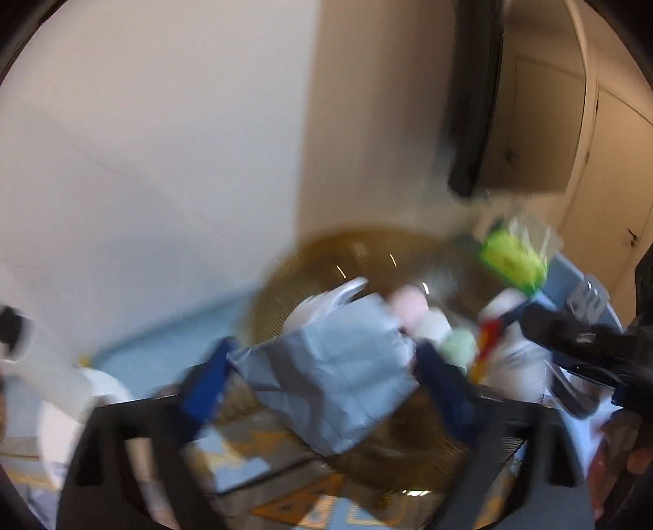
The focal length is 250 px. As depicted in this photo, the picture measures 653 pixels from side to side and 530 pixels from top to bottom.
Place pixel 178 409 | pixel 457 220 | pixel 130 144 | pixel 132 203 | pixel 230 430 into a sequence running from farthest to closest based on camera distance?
pixel 457 220
pixel 230 430
pixel 132 203
pixel 130 144
pixel 178 409

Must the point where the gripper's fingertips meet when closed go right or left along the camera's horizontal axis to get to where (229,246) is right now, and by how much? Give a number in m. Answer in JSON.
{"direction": "left", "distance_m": 0.082}

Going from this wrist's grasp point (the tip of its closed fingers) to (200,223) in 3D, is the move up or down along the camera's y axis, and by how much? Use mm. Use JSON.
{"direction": "up", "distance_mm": 73}

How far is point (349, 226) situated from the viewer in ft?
0.891

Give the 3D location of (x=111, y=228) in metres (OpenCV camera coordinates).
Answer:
(-0.159, -0.032, 0.137)

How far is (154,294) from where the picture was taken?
191 mm

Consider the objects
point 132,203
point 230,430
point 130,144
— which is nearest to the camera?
point 130,144

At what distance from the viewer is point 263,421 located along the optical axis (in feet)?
0.571

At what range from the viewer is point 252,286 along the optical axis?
25.0 centimetres

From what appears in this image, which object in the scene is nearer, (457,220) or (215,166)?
(215,166)

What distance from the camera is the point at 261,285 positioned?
255 millimetres

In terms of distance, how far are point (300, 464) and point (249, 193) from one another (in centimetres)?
21.8

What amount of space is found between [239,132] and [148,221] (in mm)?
95

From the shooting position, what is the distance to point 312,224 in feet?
0.799

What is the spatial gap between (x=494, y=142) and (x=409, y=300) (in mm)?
175

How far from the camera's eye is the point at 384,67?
0.557 feet

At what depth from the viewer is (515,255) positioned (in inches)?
13.36

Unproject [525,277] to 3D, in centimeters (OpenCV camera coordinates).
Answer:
(34.7, 1.0, 32.7)

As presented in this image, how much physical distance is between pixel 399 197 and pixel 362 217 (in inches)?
2.24

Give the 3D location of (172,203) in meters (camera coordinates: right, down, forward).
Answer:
(-0.113, -0.051, 0.159)

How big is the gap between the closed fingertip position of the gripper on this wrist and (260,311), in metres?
0.067

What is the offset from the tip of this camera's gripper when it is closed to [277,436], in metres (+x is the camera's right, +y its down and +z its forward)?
(-0.036, 0.096, 0.035)

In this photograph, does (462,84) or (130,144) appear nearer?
(130,144)

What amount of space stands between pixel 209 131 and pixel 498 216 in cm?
52.9

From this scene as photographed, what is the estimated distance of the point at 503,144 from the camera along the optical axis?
0.532ft

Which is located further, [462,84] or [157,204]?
[462,84]

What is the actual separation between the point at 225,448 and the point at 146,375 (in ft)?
0.340
